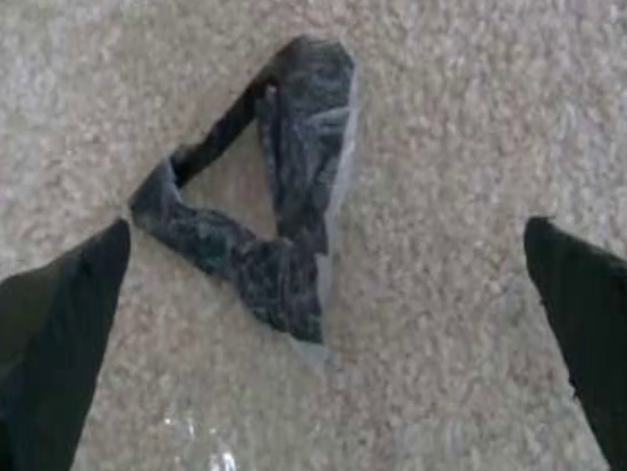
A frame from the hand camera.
**Question:** Give me the depth of the spot at (84, 456). Tell me briefly.
**Answer:** Somewhere near 0.148 meters.

**Question:** What's the as-the-crow-flies distance from the spot at (64, 194) to the black scrap at (265, 205)? Tell me briefly.
**Answer:** About 0.061 meters.

**Question:** distance from camera to the spot at (64, 194)? Tell me briefly.
**Answer:** Approximately 0.158 meters.

**Question:** Estimate how far from the lens the black scrap at (265, 205) is. Tell me briefly.
**Answer:** I'd say 0.149 meters.

**Question:** How far is the spot at (61, 68) from me, looking through this camera? Tell me briefly.
**Answer:** Approximately 0.162 meters.

